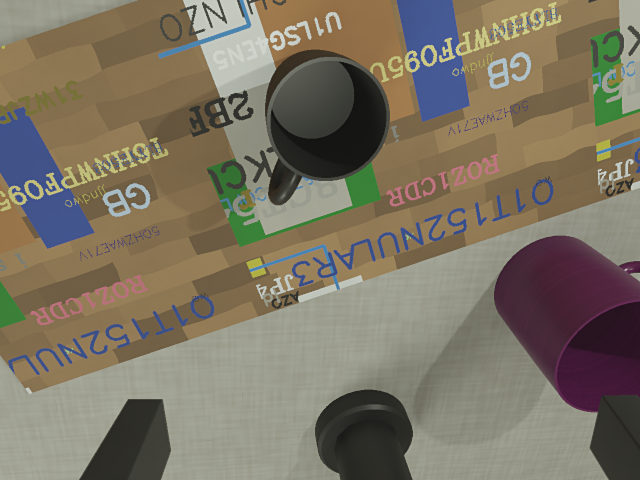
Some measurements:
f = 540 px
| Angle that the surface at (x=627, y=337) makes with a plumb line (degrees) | 1 |
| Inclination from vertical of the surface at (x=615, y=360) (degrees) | 1 |
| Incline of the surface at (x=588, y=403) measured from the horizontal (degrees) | 90 |
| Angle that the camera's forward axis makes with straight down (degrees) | 27 |
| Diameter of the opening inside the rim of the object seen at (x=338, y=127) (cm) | 6.7 |
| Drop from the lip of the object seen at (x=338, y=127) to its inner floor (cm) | 7.0 |
